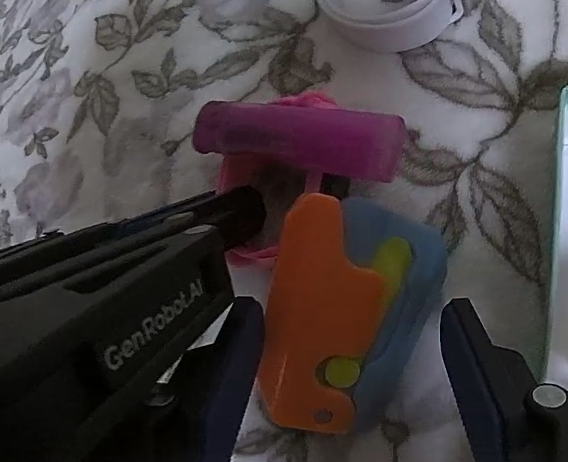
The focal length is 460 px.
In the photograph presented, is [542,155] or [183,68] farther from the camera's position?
[183,68]

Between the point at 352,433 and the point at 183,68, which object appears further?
the point at 183,68

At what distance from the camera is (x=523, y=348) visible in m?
0.13

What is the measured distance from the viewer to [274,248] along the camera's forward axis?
158 mm

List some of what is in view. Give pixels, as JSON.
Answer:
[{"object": "pink band", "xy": [239, 177]}]

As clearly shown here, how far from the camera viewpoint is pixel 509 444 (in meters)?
0.06

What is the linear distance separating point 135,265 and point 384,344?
0.07 m

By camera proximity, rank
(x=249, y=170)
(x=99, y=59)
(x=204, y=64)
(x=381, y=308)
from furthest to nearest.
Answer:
(x=99, y=59) → (x=204, y=64) → (x=249, y=170) → (x=381, y=308)

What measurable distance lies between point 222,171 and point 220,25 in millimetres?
92

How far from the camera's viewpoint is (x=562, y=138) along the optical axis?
10.6 cm

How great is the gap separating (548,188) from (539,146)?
0.051ft

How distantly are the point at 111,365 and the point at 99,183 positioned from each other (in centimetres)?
17.6

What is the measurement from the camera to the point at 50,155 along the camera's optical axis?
0.827 feet

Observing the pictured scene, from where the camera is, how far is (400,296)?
126mm

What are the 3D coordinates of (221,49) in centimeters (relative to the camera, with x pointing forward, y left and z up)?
(21.1, 3.2, 8.7)

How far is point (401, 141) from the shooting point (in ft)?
0.42

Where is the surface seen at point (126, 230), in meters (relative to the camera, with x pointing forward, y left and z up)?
(0.141, 0.050, -0.001)

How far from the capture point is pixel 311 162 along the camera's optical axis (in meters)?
0.14
